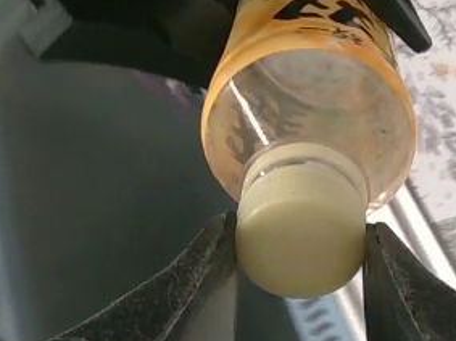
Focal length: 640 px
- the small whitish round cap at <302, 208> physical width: 1.1 in.
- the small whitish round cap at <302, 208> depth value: 5.3 in.
